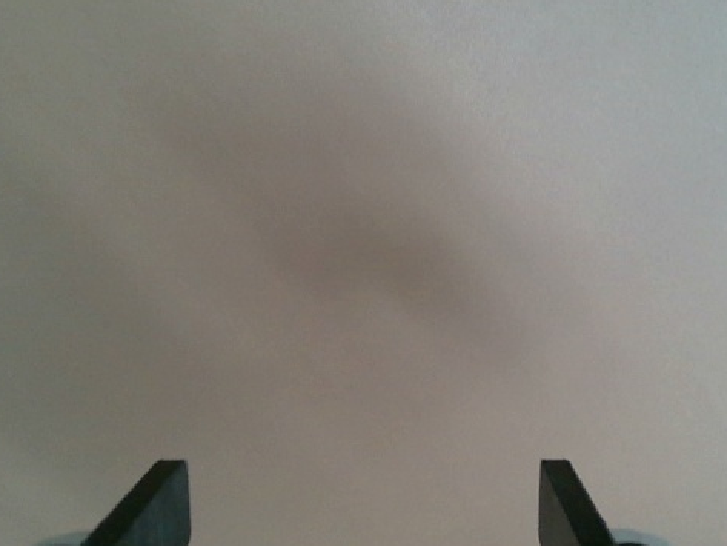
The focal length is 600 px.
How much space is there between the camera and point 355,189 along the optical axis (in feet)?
0.916

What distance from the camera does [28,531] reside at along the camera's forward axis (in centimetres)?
36.2

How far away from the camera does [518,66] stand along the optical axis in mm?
254

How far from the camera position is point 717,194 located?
261 mm

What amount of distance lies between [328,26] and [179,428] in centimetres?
22.0

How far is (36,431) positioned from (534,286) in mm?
279

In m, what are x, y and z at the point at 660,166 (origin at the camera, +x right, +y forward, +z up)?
(0.135, 0.260, 0.048)

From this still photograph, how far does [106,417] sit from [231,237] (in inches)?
4.98

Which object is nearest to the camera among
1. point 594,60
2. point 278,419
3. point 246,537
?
point 594,60

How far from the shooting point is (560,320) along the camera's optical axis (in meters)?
0.288

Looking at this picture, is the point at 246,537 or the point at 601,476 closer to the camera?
the point at 601,476

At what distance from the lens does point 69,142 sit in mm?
287

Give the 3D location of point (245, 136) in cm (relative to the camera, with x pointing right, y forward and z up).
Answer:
(-5.4, 27.7, 6.3)

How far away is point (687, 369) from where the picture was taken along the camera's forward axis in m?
0.289

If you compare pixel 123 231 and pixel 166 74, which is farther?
pixel 123 231

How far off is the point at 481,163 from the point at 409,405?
0.424 feet

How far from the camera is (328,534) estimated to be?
0.341m

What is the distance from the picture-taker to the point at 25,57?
27.7 cm

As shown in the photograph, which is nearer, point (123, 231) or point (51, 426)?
point (123, 231)

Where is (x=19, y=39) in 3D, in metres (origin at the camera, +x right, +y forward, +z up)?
(-0.156, 0.274, 0.106)

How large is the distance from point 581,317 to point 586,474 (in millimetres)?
90

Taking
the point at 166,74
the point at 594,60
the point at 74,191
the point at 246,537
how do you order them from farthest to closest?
the point at 246,537
the point at 74,191
the point at 166,74
the point at 594,60

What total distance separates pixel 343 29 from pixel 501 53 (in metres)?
0.070
